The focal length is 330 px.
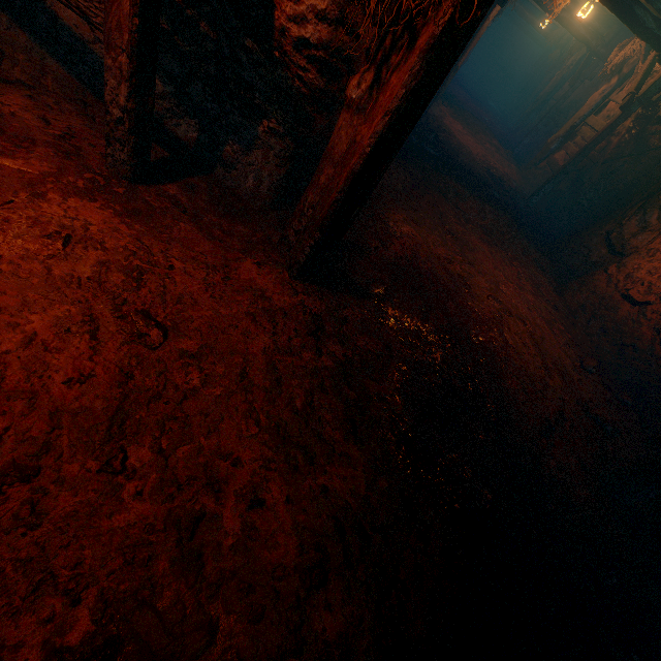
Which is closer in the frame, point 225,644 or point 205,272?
point 225,644

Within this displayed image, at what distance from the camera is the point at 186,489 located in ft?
5.71

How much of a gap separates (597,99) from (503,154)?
3029 mm

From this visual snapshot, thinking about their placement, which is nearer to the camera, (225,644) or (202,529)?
(225,644)

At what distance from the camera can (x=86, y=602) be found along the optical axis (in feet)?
4.46

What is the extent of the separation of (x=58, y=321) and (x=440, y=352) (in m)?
3.17

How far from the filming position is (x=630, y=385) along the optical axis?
197 inches

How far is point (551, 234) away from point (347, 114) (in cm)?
895

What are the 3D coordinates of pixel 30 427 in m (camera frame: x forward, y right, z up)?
(1.57, -1.42, -0.46)

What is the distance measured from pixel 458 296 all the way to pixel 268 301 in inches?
106

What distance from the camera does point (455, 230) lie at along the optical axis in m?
5.70

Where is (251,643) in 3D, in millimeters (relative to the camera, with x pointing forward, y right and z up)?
(1397, -334, -1325)

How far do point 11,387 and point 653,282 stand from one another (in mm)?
7637

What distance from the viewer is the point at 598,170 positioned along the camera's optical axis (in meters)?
8.82

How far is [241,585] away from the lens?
152cm

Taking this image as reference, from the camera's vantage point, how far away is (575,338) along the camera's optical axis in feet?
17.9

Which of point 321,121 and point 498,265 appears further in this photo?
point 498,265

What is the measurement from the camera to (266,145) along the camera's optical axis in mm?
3135

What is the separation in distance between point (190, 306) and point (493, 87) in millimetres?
31411

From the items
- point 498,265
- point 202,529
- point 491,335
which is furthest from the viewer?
point 498,265

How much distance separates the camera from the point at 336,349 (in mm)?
2764

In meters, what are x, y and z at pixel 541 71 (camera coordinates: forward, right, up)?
(19.67, 12.57, 15.40)

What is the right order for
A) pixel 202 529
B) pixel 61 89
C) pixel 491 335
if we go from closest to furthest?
pixel 202 529 → pixel 61 89 → pixel 491 335
